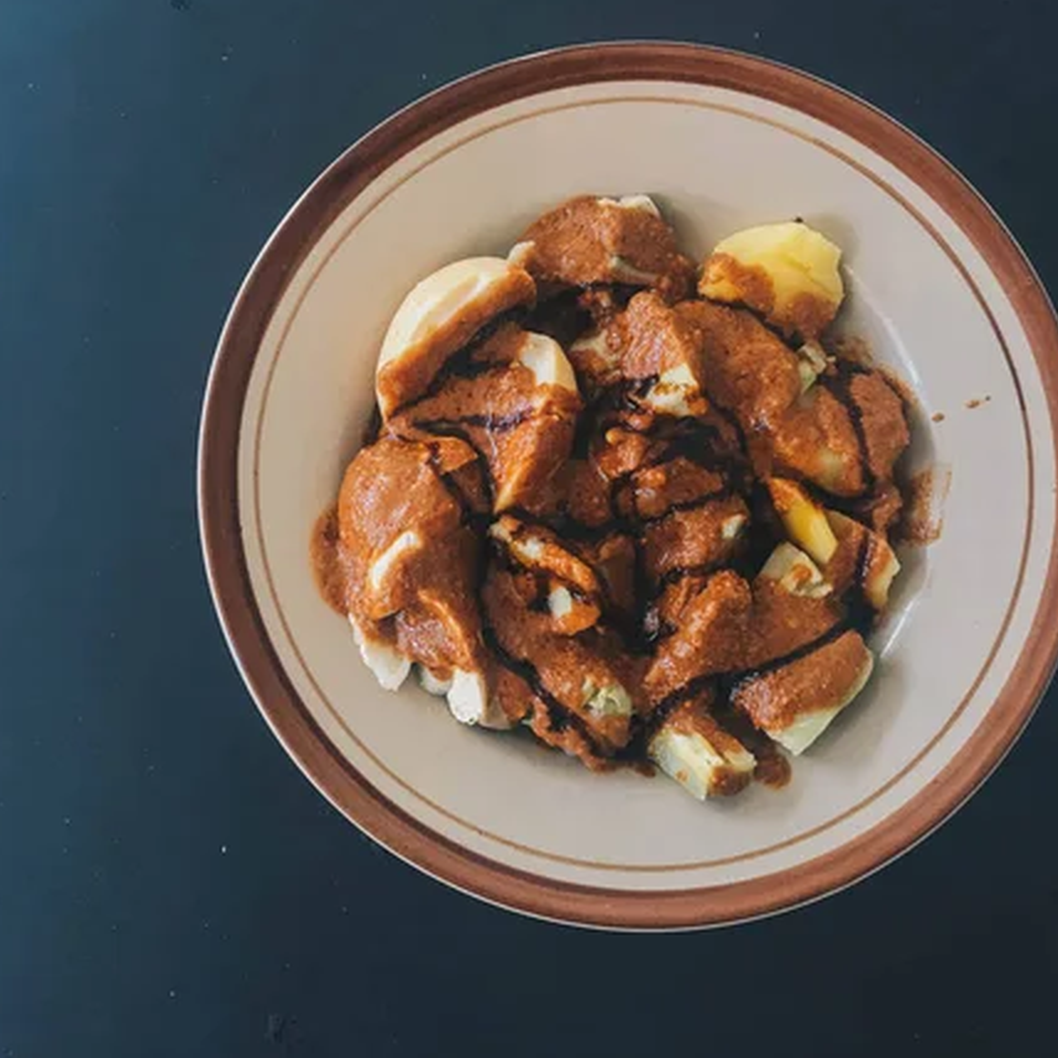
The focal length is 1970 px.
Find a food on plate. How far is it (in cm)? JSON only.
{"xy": [626, 498], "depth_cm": 51.6}
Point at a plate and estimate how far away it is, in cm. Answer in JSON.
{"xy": [710, 191], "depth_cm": 51.7}
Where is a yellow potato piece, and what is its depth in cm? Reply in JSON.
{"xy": [777, 275], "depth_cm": 51.2}
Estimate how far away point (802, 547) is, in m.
0.52
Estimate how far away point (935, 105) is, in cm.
56.1
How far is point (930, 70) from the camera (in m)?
0.56
